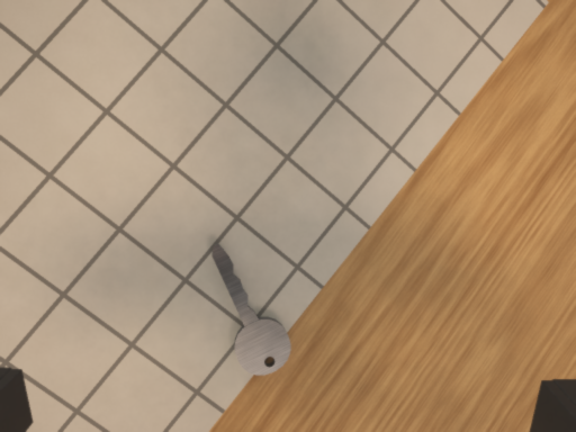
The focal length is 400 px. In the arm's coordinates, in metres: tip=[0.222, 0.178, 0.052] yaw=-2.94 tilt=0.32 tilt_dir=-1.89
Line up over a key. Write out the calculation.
Key: at (254, 329)
Where the gripper would land: (255, 308)
Error right in the image ≈ 0.000 m
Error up in the image ≈ -0.006 m
Image right, in the arm's axes = (cos(yaw), sin(yaw)) = (cos(-2.94), sin(-2.94)) = (-0.980, -0.200)
Image up, in the arm's axes = (-sin(yaw), cos(yaw)) = (0.200, -0.980)
Move = error right · image right + error up · image up = 0.000 · (-0.980, -0.200) + (-0.006) · (0.200, -0.980) = (-0.001, 0.006) m
Target = tip + move = (0.222, 0.178) + (-0.001, 0.006) = (0.221, 0.184) m
Length of the move = √((-0.001)² + 0.006²) = 0.006 m
Lined up before moving (within 0.02 m)? 0.006 < 0.02, so yes
